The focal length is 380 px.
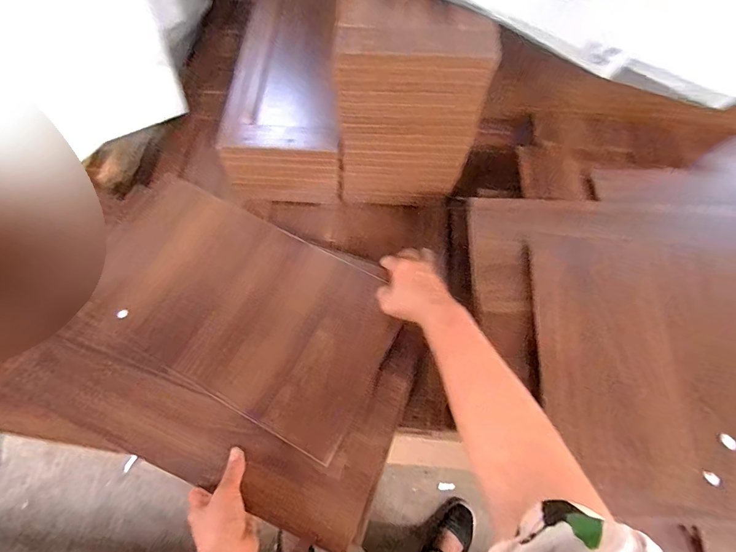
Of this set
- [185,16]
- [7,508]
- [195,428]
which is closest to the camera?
[195,428]

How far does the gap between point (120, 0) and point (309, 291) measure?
453 mm

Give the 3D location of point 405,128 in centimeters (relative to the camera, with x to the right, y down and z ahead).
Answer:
(4.7, -18.6, 47.5)

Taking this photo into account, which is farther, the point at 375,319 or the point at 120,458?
the point at 120,458

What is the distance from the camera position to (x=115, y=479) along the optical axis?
1.136m

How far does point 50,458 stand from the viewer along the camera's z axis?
3.701ft

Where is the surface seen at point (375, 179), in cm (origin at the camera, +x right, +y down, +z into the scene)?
(1.1, -14.3, 56.3)

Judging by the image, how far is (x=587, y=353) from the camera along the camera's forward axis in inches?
15.59

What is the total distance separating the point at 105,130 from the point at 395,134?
1.346 feet

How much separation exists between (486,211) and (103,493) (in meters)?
1.357

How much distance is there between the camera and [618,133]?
2.026 ft

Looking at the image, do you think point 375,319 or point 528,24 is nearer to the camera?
point 528,24

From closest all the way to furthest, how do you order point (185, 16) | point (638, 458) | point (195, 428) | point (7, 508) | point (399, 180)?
point (638, 458), point (195, 428), point (399, 180), point (185, 16), point (7, 508)

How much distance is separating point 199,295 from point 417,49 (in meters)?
0.412

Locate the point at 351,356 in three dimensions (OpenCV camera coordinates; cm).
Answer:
(-2.2, 10.5, 49.7)

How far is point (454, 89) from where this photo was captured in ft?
1.369

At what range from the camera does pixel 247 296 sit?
21.08 inches

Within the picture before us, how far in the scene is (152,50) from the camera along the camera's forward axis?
22.54 inches

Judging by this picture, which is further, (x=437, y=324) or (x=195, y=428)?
(x=195, y=428)

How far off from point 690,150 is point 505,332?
459 millimetres

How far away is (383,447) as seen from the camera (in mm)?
465

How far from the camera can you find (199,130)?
67.3cm

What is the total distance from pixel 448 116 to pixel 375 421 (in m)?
0.383
